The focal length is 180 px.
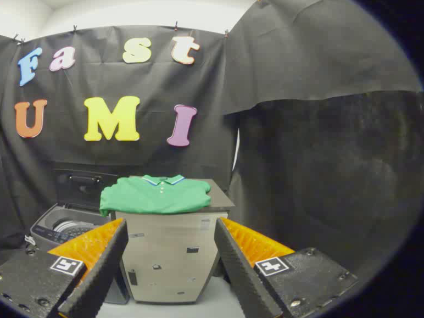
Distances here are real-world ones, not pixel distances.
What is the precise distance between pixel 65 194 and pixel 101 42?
1.12 m

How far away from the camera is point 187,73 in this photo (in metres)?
0.99

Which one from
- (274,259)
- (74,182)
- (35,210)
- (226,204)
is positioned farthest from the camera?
(35,210)

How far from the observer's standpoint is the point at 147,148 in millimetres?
1016

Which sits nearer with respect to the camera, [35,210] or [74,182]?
[74,182]

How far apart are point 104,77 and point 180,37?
1.969 ft

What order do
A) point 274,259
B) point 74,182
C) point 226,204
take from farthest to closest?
1. point 74,182
2. point 226,204
3. point 274,259

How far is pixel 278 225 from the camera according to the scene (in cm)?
74.1

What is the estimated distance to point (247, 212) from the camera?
0.99m

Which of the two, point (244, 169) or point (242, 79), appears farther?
point (244, 169)

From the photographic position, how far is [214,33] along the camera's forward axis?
968 mm

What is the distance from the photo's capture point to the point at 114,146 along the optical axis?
94.4 centimetres

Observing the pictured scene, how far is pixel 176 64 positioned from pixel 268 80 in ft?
2.02

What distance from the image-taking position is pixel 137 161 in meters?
1.01

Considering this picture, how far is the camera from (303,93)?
20.18 inches

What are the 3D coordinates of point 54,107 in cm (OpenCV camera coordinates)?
(-98.3, -38.1, 74.5)

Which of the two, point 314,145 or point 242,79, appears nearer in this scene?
point 314,145

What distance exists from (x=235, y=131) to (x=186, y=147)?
1.085 ft

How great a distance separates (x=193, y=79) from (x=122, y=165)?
0.77 m

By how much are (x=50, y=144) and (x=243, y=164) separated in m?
1.25

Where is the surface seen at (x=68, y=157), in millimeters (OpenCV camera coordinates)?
(-897, -1, 850)

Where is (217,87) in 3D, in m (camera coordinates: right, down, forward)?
(0.053, -0.533, 1.070)

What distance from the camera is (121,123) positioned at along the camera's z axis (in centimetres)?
92.6
